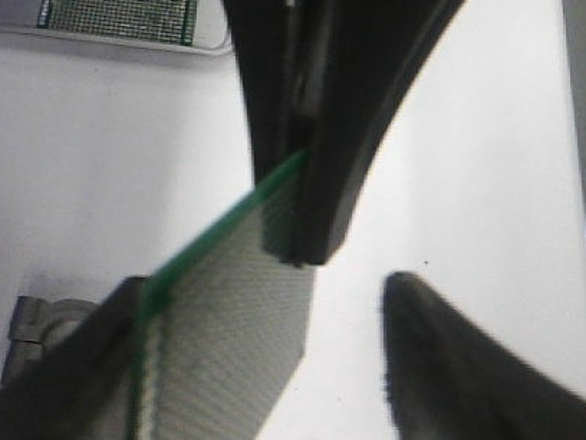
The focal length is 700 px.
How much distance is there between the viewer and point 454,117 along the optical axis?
365mm

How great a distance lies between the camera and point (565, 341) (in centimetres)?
33.7

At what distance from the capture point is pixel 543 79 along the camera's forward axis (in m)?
0.378

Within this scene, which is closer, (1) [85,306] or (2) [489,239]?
(1) [85,306]

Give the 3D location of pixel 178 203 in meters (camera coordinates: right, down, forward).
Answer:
(-0.054, -0.008, 0.333)

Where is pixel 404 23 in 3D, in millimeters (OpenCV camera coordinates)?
(18, -31, 109)

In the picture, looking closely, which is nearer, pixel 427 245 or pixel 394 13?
pixel 394 13

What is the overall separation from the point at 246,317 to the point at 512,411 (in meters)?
0.049

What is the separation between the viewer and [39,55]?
0.345m

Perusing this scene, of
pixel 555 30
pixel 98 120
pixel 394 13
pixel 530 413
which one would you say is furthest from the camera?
pixel 555 30

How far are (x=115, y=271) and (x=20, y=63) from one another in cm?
11.7

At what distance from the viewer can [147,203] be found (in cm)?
33.1

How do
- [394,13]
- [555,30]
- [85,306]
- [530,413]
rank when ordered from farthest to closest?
1. [555,30]
2. [85,306]
3. [394,13]
4. [530,413]

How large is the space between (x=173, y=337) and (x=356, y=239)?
25.7 centimetres

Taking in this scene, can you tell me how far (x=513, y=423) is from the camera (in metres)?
0.075

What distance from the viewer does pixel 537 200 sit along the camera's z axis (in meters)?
0.356

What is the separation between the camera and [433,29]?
0.111 meters

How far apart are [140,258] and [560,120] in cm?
22.6

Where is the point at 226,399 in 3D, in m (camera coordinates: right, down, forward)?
(-0.011, 0.029, 0.116)

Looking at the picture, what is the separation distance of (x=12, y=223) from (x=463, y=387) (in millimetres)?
277

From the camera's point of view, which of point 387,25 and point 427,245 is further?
point 427,245

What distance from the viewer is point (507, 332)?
335mm

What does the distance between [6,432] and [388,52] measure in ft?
0.250
